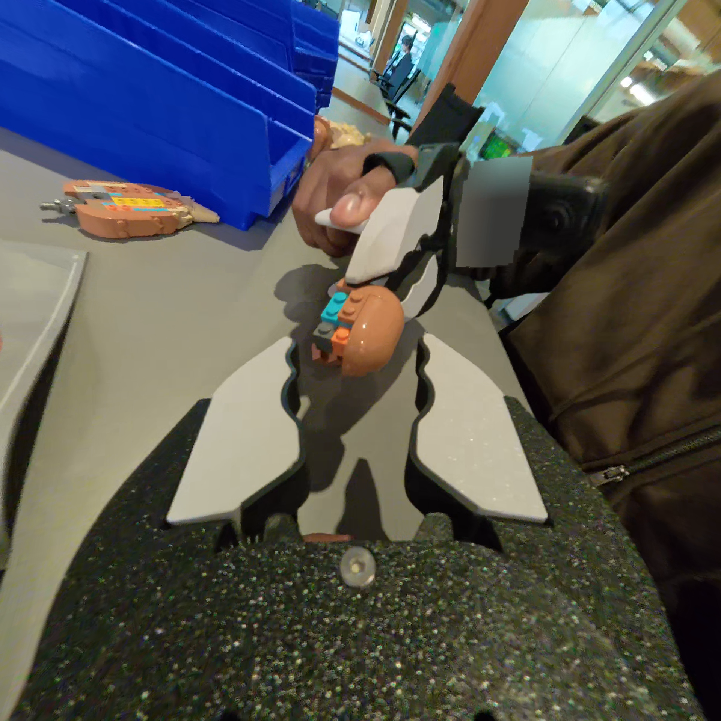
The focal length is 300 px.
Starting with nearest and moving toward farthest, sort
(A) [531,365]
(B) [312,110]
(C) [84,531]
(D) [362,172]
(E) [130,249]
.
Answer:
(C) [84,531], (D) [362,172], (E) [130,249], (A) [531,365], (B) [312,110]

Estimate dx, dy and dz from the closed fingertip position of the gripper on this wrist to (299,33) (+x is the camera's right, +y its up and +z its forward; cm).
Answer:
(-11.9, 63.0, 44.8)

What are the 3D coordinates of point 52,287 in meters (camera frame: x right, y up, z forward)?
(-0.178, 0.042, 0.175)

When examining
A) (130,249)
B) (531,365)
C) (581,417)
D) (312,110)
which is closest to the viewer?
(130,249)

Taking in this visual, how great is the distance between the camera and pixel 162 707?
0.037 m

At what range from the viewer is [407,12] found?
14.259 ft

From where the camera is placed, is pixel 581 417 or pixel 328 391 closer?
pixel 328 391

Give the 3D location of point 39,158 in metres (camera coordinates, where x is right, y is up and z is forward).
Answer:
(-0.258, 0.162, 0.243)

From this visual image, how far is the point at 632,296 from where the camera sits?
256 millimetres

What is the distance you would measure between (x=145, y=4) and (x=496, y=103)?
15.533 feet

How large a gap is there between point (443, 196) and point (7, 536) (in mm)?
253

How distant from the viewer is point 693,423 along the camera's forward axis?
21.0 centimetres

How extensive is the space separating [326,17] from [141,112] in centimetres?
60.0

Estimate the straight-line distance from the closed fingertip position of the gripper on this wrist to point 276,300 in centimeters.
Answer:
13.6

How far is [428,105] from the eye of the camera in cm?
141.9

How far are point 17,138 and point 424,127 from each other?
116.5 centimetres

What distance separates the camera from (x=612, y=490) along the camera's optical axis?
23.9 centimetres

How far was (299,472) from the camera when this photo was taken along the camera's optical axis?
0.072 meters

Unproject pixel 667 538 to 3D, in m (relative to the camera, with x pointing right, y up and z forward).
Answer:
(0.213, -0.123, 0.210)

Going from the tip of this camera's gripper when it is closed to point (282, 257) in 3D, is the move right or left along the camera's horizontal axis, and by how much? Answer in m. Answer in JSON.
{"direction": "left", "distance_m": 0.076}

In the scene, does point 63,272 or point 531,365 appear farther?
point 531,365

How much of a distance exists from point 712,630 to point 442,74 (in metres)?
1.825

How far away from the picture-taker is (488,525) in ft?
0.199

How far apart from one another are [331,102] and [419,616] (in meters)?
1.626

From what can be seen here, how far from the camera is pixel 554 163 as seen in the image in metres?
0.345

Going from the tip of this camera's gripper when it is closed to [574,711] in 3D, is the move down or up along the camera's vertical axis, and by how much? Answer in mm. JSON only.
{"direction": "down", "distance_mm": 52}

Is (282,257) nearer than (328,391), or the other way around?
(328,391)
